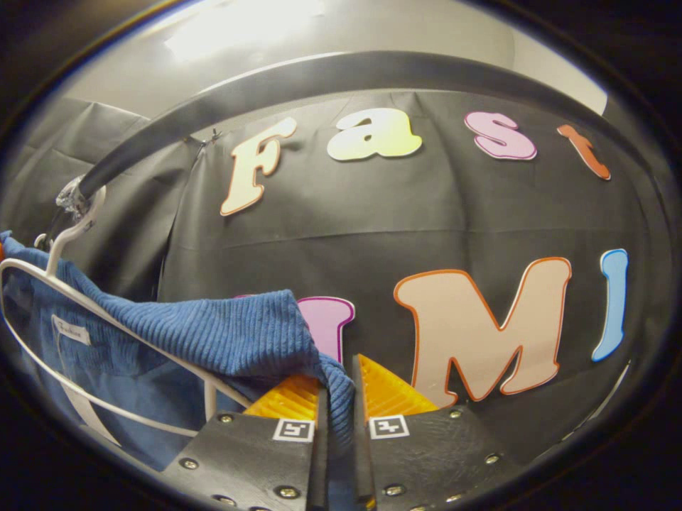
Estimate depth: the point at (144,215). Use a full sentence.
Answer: From the lens, the point at (144,215) is about 52 cm away.
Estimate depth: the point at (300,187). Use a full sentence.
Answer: From the lens, the point at (300,187) is about 51 cm away.
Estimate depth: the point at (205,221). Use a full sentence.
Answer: From the lens, the point at (205,221) is about 59 cm away.
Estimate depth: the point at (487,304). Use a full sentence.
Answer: From the lens, the point at (487,304) is about 32 cm away.
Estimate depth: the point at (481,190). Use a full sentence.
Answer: From the lens, the point at (481,190) is about 39 cm away.
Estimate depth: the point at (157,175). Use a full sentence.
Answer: From the lens, the point at (157,175) is about 57 cm away.
